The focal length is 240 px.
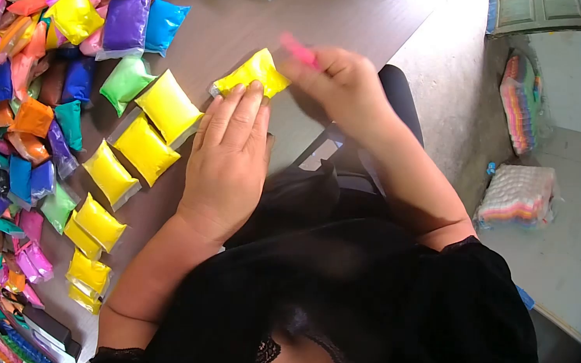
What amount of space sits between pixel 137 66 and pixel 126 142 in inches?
3.32

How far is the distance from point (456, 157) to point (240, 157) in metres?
1.47

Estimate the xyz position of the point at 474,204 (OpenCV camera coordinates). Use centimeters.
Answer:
(137.3, 21.7, 140.1)

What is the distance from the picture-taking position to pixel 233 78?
0.741 feet

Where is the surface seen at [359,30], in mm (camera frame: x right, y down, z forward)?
(92, -190, 253)

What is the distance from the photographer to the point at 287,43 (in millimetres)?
202

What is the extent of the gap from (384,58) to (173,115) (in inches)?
10.70

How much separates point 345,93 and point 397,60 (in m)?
0.96

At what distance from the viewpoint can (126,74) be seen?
0.605 feet

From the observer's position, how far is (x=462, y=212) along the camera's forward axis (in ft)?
0.88

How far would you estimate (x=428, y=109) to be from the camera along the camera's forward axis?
1051 mm

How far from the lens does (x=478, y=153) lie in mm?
1313

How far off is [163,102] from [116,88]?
2.23 inches

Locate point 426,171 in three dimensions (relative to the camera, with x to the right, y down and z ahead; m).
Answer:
(0.158, -0.008, 0.246)

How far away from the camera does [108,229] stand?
23.3 cm

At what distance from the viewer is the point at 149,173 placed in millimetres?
234

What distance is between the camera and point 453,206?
0.861 feet
